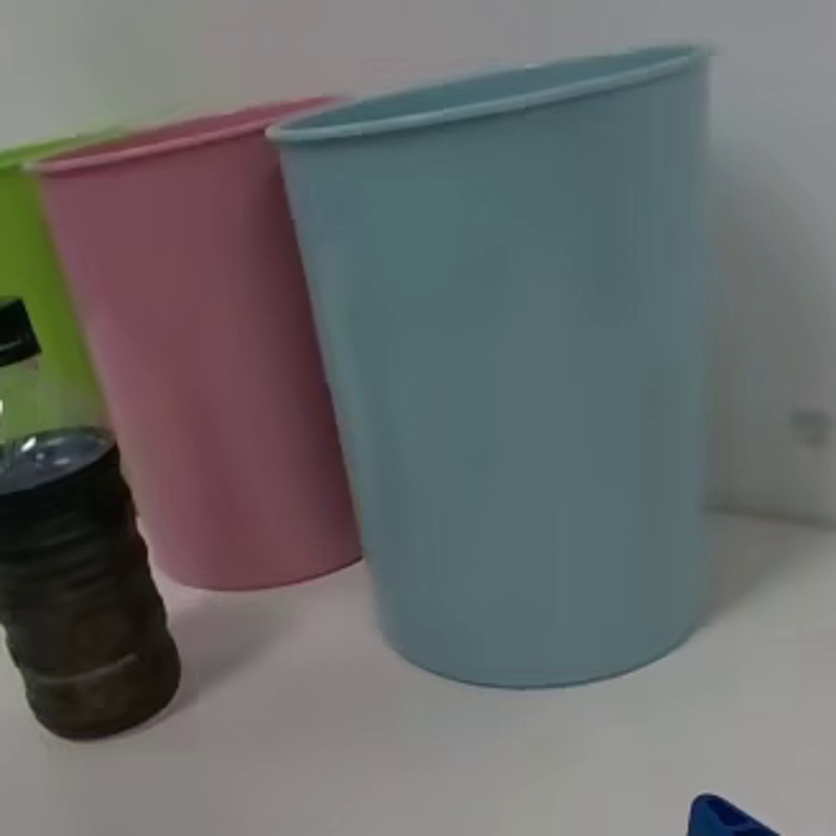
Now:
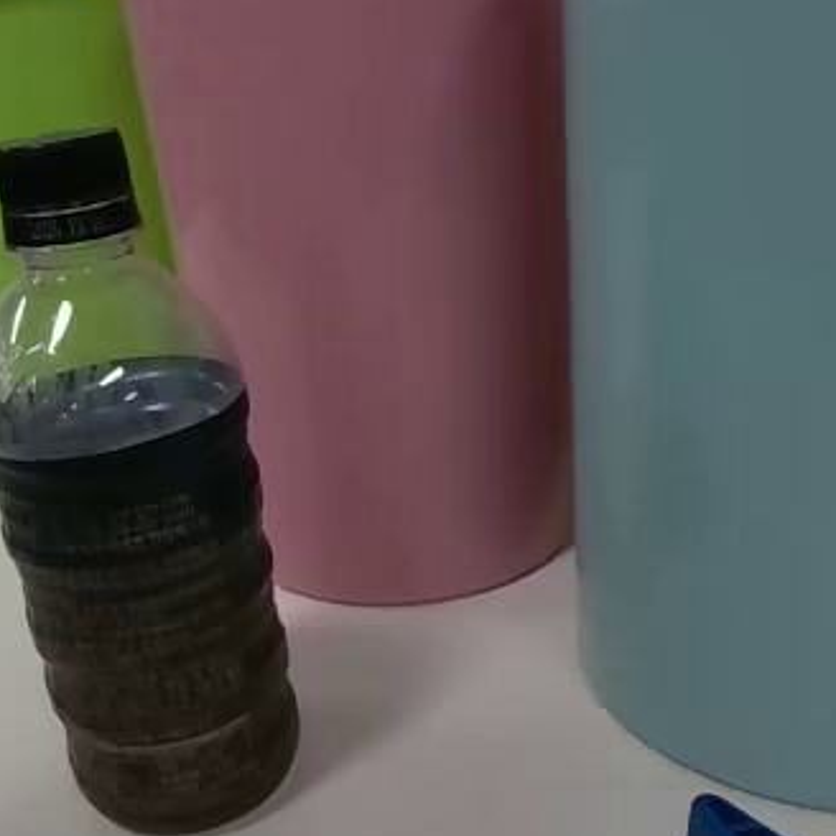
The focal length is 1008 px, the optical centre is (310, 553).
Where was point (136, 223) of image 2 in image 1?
[37, 351]
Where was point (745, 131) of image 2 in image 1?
[366, 283]
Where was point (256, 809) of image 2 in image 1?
[149, 719]
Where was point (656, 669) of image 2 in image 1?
[399, 608]
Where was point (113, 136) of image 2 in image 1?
[19, 303]
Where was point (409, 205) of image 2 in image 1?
[230, 316]
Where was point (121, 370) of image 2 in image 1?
[33, 440]
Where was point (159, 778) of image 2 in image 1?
[80, 698]
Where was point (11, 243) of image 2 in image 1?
out of view
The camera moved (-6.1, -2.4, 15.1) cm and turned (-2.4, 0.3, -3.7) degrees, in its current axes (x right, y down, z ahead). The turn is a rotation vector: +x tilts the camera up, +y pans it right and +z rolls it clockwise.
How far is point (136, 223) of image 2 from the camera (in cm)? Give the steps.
In image 1: (37, 351)
Lens distortion: small
Corrected for the turn = (37, 351) rotated by (2.4, -0.3, 3.7) degrees = (44, 289)
Parallax in x = 44 - 136 = -92 px
Pixels from centre = 44 - 310 = -266 px
Depth = (focal length × move right - pixels from centre × move ahead) / parallax = (1008 × (-6.1) - (-266) × 15.1) / (-92) = (-6148.8 - (-4016.6)) / (-92) = -2132.2 / (-92) = 23.2 cm
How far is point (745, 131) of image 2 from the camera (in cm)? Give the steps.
In image 1: (366, 283)
Lens distortion: small
Corrected for the turn = (366, 283) rotated by (2.4, -0.3, 3.7) degrees = (380, 241)
Parallax in x = 380 - 745 = -365 px
Pixels from centre = 380 - 310 = 70 px
Depth = (focal length × move right - pixels from centre × move ahead) / parallax = (1008 × (-6.1) - 70 × 15.1) / (-365) = (-6148.8 - 1057) / (-365) = -7205.8 / (-365) = 19.7 cm
